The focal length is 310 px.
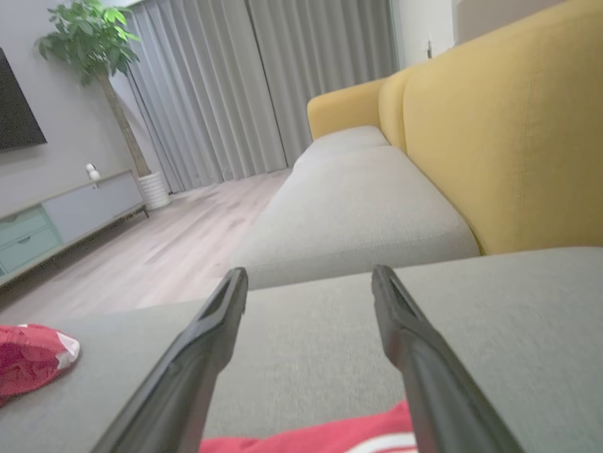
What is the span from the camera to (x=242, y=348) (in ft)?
1.167

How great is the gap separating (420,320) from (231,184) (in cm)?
388.2

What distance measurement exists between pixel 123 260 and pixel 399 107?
1948 millimetres

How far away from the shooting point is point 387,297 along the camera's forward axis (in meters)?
0.094

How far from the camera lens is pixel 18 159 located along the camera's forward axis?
2.355 meters

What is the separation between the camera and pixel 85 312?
58.00 inches

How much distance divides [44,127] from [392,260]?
3.192 meters

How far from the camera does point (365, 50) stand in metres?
3.391

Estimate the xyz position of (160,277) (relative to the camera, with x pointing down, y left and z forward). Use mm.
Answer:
(271, 754, 1644)

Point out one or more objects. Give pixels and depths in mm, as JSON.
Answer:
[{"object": "TV cabinet", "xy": [28, 227], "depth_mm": 1991}, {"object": "potted plant", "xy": [91, 38], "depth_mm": 2858}]

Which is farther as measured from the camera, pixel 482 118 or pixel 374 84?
pixel 374 84

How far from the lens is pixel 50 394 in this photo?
1.194 feet

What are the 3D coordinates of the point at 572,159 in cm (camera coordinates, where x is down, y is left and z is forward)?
(-10.1, -40.7, 45.6)

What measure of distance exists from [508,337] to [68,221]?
9.055ft

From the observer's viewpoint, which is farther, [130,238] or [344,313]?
[130,238]

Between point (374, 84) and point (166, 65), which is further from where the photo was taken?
point (166, 65)

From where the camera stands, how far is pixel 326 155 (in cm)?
168.5

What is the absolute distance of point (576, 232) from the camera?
489 millimetres
